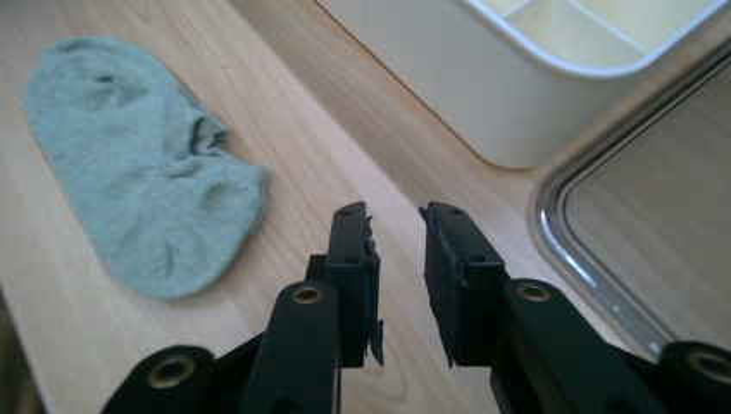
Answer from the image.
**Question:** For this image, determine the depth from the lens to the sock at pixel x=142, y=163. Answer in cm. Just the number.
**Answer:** 19.1

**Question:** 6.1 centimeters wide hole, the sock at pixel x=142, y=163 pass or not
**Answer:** no

